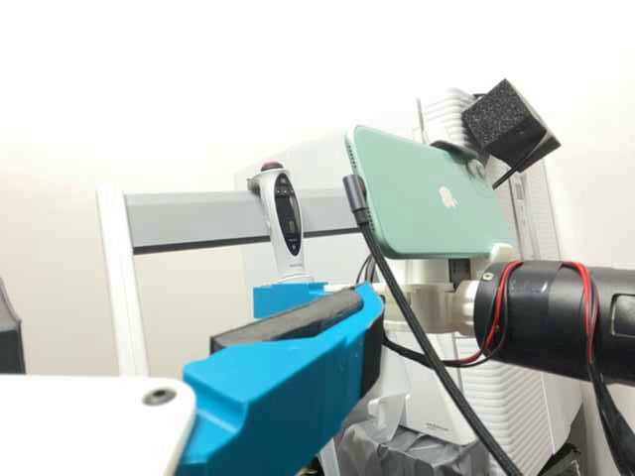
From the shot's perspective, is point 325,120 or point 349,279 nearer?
point 349,279

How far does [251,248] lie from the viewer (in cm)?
68.2

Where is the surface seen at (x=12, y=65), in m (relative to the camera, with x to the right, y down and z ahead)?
(-0.763, -0.432, 1.092)

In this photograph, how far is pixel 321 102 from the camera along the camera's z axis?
3.357 ft

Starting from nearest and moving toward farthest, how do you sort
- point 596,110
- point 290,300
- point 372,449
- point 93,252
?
1. point 290,300
2. point 372,449
3. point 596,110
4. point 93,252

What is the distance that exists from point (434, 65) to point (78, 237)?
95.8 centimetres

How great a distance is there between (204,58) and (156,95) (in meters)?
0.17

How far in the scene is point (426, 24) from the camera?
0.85 m

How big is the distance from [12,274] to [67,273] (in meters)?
0.12

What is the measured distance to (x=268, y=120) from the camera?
1139mm

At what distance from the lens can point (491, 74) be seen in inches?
29.79

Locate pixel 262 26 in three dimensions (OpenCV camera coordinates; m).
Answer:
(-0.141, -0.543, 1.116)

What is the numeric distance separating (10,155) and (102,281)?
0.38 m

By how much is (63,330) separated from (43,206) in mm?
320

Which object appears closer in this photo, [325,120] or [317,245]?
[317,245]

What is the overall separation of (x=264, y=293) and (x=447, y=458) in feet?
0.73

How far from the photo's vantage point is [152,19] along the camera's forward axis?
1175 mm

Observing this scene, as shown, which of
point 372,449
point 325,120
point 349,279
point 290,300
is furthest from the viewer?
point 325,120

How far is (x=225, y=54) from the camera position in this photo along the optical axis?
3.789 feet

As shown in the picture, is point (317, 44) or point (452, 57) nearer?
point (452, 57)

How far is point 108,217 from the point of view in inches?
13.90

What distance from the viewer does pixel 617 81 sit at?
62.4 centimetres

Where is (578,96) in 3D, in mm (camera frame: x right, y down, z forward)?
(393, -213, 659)
